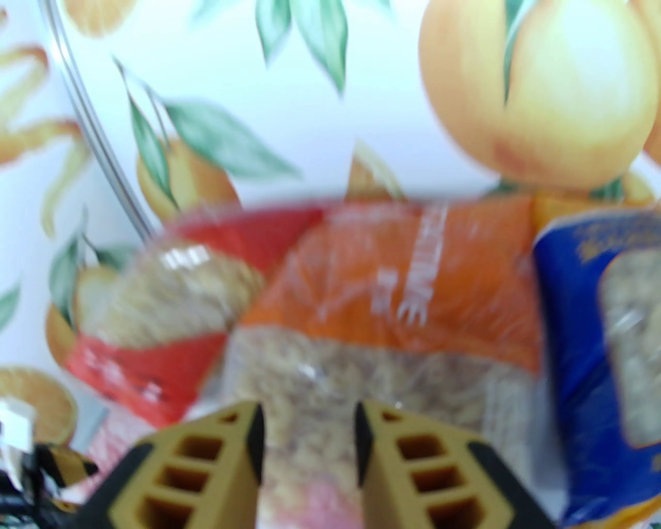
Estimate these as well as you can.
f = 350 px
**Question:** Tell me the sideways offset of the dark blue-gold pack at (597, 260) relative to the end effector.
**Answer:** right by 17.5 cm

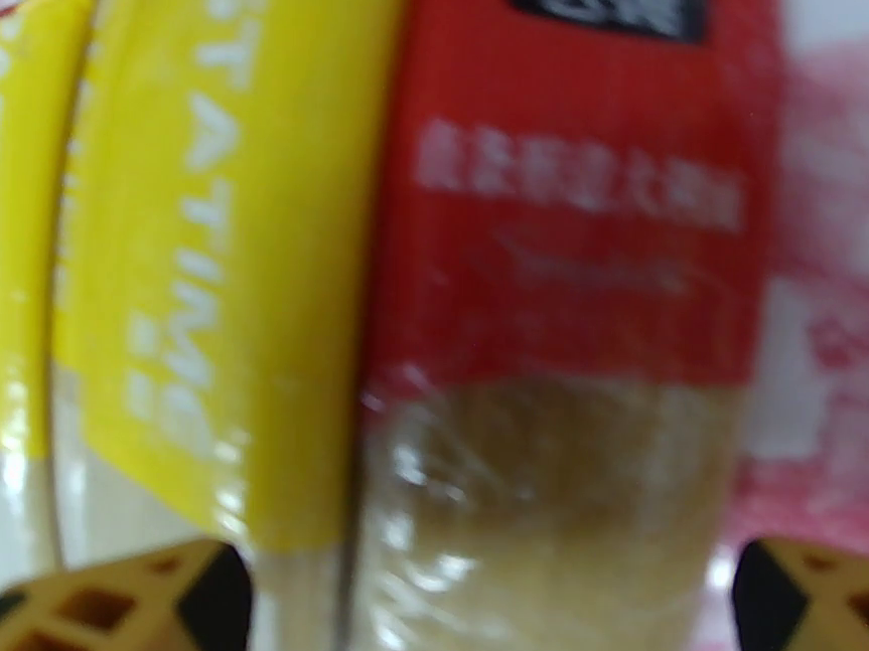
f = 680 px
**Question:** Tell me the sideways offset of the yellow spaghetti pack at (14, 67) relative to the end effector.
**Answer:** left by 14.8 cm

